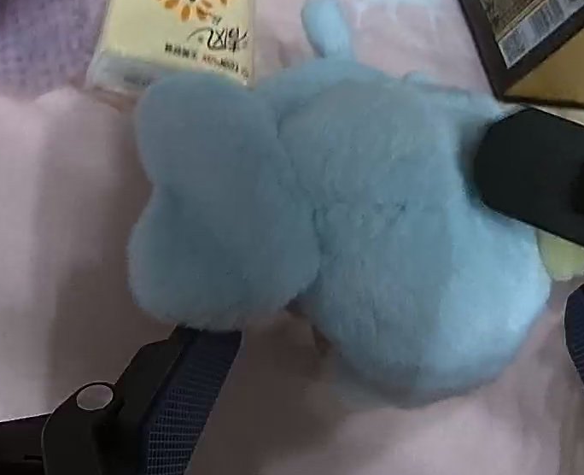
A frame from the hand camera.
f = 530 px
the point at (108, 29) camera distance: 14.2 cm.
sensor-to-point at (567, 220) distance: 7.7 cm.
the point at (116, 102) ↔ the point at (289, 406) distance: 10.7 cm.
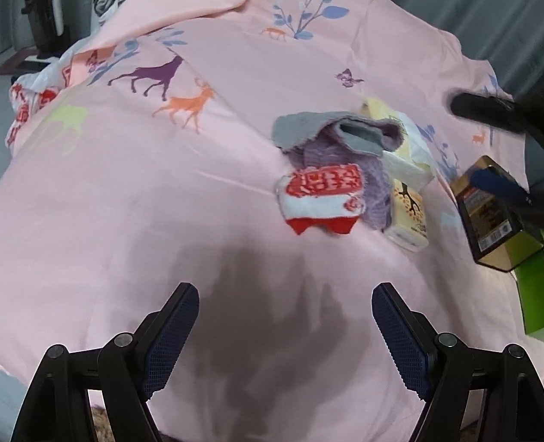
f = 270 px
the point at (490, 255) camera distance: 27.3 cm.
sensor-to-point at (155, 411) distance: 11.8 cm.
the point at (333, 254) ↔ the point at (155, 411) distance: 18.4 cm.
